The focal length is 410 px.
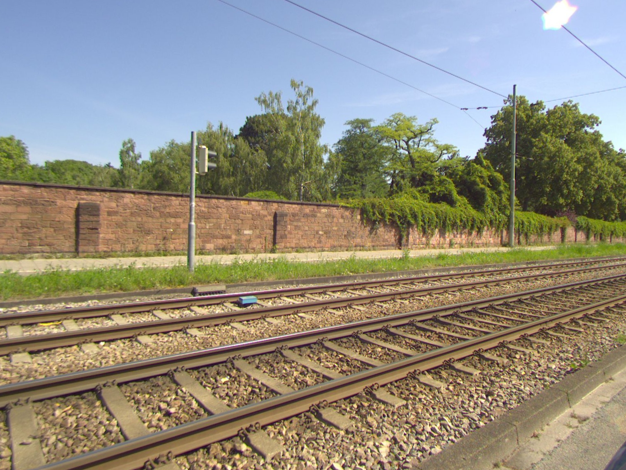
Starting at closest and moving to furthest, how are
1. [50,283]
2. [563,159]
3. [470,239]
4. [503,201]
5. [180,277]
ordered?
[50,283] → [180,277] → [470,239] → [503,201] → [563,159]

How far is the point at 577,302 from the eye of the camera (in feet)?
29.2

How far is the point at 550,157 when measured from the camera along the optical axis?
4131 centimetres

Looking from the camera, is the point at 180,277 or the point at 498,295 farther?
the point at 498,295

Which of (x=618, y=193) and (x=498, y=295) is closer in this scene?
(x=498, y=295)

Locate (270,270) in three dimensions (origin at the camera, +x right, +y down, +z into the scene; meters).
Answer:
(-1.04, 0.84, 10.16)

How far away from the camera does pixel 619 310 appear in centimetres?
798

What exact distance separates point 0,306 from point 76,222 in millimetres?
6210

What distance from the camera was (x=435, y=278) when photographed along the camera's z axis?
12034 mm

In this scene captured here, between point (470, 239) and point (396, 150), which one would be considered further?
point (396, 150)

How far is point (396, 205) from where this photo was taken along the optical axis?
67.8 feet

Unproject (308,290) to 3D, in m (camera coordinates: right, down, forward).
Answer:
(-0.09, 1.20, 9.15)

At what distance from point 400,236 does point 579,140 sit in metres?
41.7

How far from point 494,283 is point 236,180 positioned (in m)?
35.4

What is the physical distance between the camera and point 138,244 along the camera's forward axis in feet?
43.8

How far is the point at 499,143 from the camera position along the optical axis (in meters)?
53.4

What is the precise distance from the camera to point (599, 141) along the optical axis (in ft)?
167

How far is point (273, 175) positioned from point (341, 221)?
720 inches

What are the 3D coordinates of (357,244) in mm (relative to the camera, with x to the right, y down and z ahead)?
(2135, 411, 19443)

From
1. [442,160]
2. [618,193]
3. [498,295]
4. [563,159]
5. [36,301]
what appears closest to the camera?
[36,301]

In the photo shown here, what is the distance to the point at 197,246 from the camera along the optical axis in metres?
14.5

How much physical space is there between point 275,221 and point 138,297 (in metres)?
9.03

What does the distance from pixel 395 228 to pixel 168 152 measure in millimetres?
47245
